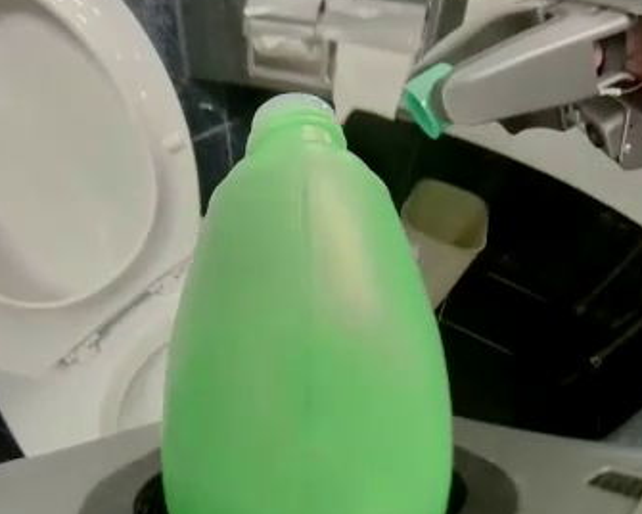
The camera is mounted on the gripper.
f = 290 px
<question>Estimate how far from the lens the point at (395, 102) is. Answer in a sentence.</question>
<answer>Its depth is about 37.9 cm.</answer>
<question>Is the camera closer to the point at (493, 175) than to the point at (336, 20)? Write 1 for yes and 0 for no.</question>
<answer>0</answer>
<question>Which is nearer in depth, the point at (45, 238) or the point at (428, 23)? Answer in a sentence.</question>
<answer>The nearer one is the point at (45, 238).</answer>
